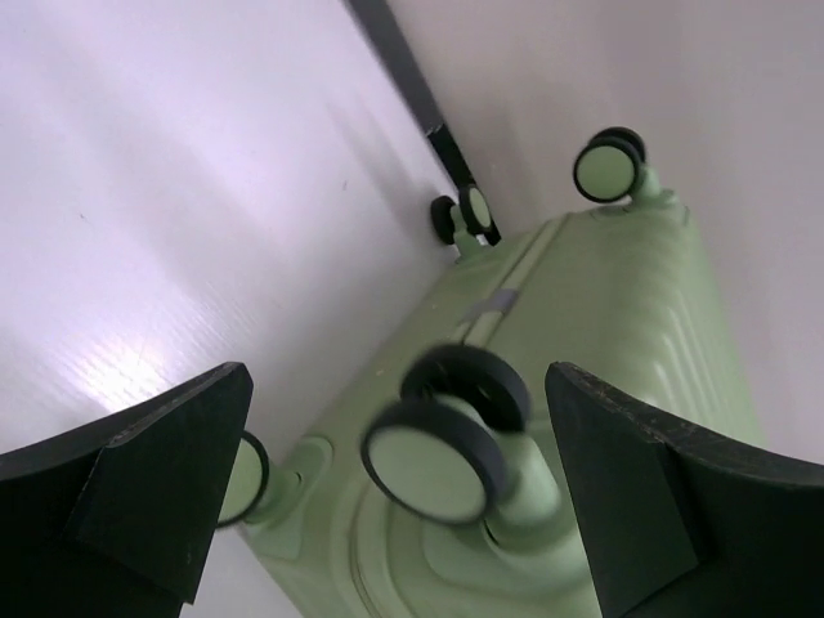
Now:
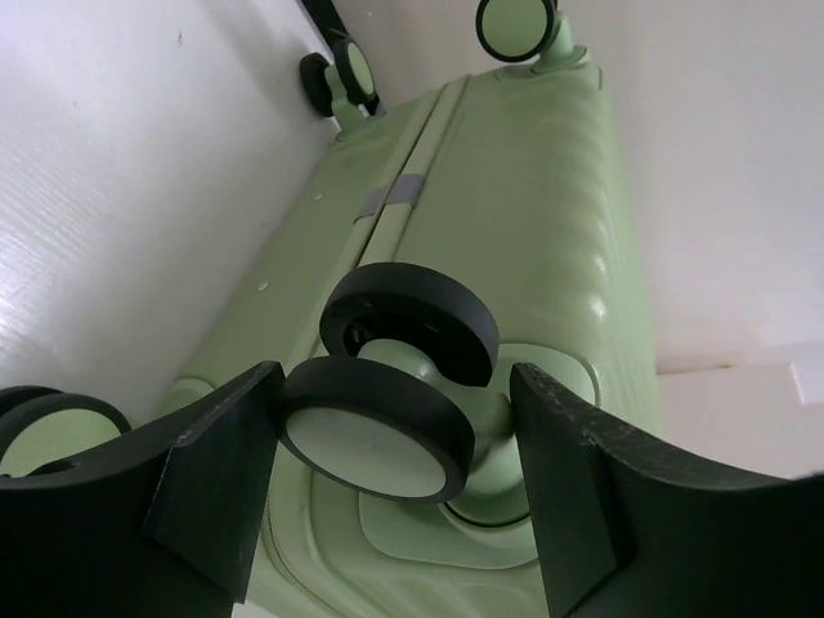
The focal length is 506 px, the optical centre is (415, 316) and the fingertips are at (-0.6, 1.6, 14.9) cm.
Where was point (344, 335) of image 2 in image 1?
[418, 389]
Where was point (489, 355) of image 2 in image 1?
[521, 414]
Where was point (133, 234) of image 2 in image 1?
[291, 321]
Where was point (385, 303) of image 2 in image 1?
[452, 367]
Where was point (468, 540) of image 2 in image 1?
[506, 562]
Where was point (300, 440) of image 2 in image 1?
[377, 464]
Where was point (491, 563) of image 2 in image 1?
[524, 585]
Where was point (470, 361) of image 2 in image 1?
[507, 417]
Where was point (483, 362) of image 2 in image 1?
[516, 418]
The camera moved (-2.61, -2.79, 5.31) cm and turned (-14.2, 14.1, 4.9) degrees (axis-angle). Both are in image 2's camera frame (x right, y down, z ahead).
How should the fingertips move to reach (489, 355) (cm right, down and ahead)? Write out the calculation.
Same point in image 1: (521, 414)
Lens distortion: small
Corrected for the turn = (521, 414) rotated by (14.2, -14.1, -4.9) degrees = (396, 282)
Shift in x = 396 - 489 = -93 px
Pixels from centre = 396 - 415 = -19 px
Depth = (focal length * move right - pixels from centre * move ahead) / shift = (506 * (-2.61) - (-19) * 5.31) / (-93) = (-1320.66 - (-100.89)) / (-93) = -1219.77 / (-93) = 13.1 cm
Right of the camera = (x - centre x) * depth / focal length = (489 - 415) * 13.1 / 506 = 1.9 cm
Down from the camera = (y - centre y) * depth / focal length = (355 - 316) * 13.1 / 506 = 1.0 cm
From the fingertips = (right, down, depth) - fingertips = (1.9, 1.0, 13.1) - (-0.6, 1.6, 14.9) = (2.5, -0.6, -1.8) cm
Is that point where the fingertips would close? maybe
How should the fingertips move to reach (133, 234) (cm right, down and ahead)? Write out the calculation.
Same point in image 1: (291, 321)
Lens distortion: small
Corrected for the turn = (291, 321) rotated by (14.2, -14.1, -4.9) degrees = (136, 205)
Shift in y = 205 - 234 = -29 px
Pixels from centre = 205 - 316 = -111 px
Depth = (focal length * move down - pixels from centre * move ahead) / shift = (506 * (-2.79) - (-111) * 5.31) / (-29) = (-1411.74 - (-589.41)) / (-29) = -822.33 / (-29) = 28.4 cm
Right of the camera ≈ -16.1 cm
Down from the camera ≈ -4.6 cm
From the fingertips = (right, down, depth) - fingertips = (-16.1, -4.6, 28.4) - (-0.6, 1.6, 14.9) = (-15.5, -6.2, 13.5) cm
Is that point where the fingertips would close? no
